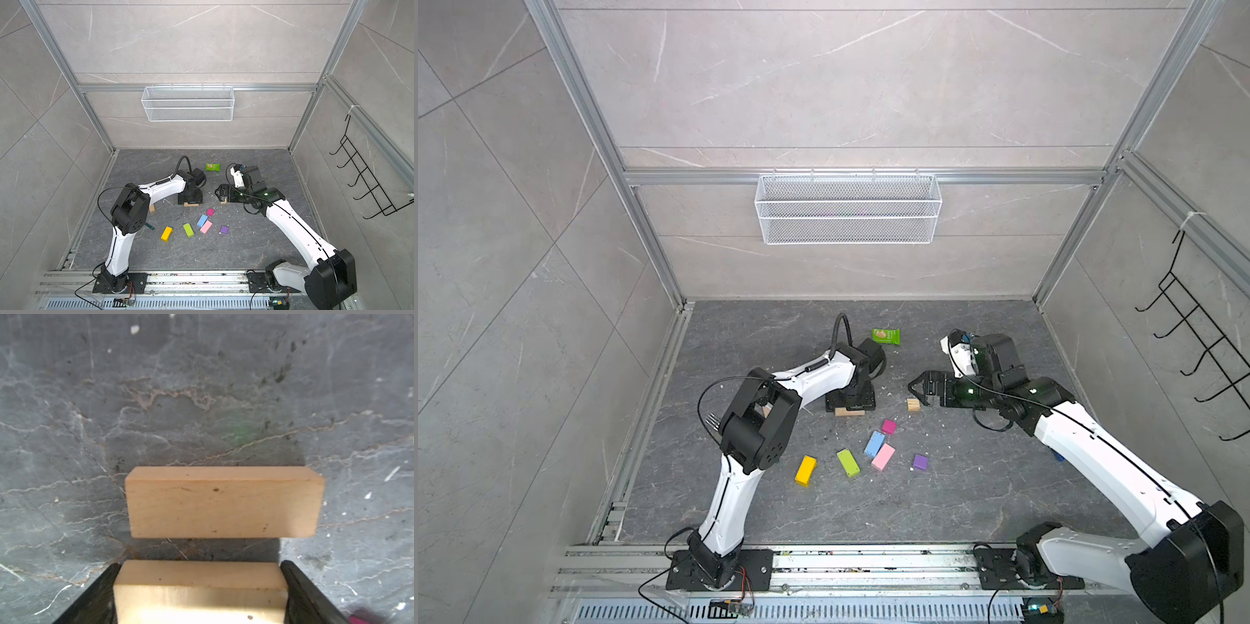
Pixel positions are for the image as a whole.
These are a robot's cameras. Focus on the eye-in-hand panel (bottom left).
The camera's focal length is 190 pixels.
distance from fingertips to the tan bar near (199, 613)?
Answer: The tan bar near (199, 613) is 0.016 m away.
